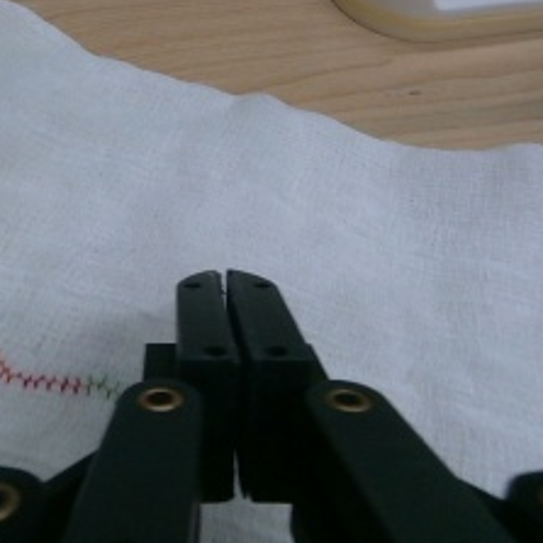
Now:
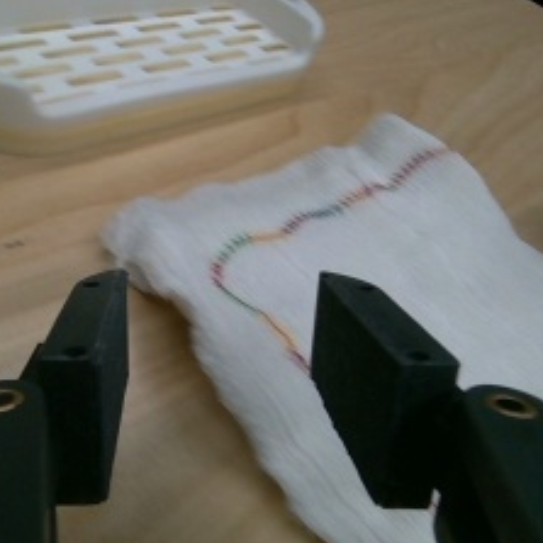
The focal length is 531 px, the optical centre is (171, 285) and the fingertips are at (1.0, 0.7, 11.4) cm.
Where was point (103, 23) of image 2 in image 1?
out of view
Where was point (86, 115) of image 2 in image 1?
[462, 11]
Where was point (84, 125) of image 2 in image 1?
[456, 19]
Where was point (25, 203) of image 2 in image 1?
[414, 69]
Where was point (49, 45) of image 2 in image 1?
out of view
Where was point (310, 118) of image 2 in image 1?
out of view
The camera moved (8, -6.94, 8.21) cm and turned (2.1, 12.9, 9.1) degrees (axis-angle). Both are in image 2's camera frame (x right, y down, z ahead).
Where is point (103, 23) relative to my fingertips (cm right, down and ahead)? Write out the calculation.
Match in image 1: out of view, so can't triangulate
Estimated depth ≈ 21.4 cm
Right of the camera ≈ -2.8 cm
Down from the camera ≈ -10.7 cm
Offset = (right, down, depth) − fingertips = (-2.8, -10.7, 21.4) − (1.0, 0.7, 11.4) = (-3.8, -11.4, 10.0) cm
Between the fingers? no
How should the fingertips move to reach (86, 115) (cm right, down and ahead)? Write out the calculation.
Match in image 1: (462, 11)
Lens distortion: small
Corrected for the turn = (462, 11) rotated by (-2.1, -12.9, -9.1) degrees = (279, 26)
Disparity in x = 279 − 86 = 193 px
Pixels from centre = 279 − 171 = 108 px
Depth = (focal length × move right − pixels from centre × move ahead) ÷ disparity = (531 × 8 − 108 × 8.21) ÷ 193 = (4248 − 886.68) ÷ 193 = 3361.32 ÷ 193 = 17.4 cm
Right of the camera = (x − centre x) × depth ÷ focal length = (86 − 171) × 17.4 ÷ 531 = -2.8 cm
Down from the camera = (y − centre y) × depth ÷ focal length = (115 − 285) × 17.4 ÷ 531 = -5.6 cm
Offset = (right, down, depth) − fingertips = (-2.8, -5.6, 17.4) − (1.0, 0.7, 11.4) = (-3.8, -6.3, 6.0) cm
Between the fingers? no
